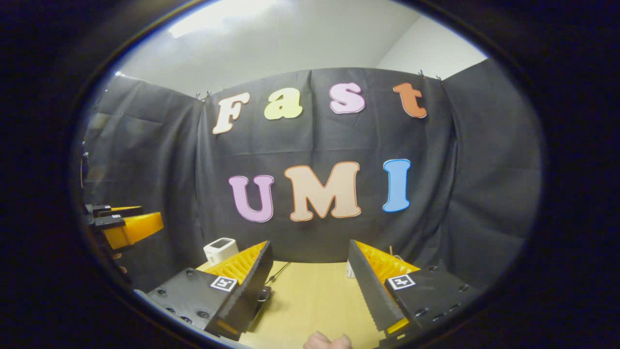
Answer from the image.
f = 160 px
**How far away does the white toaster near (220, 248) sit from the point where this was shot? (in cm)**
The white toaster near (220, 248) appears at a camera distance of 65.4 centimetres.

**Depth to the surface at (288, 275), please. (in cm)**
Measured from the camera, the surface at (288, 275) is 66.6 centimetres away.

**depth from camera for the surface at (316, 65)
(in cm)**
The distance between the lens and the surface at (316, 65) is 91.2 centimetres.

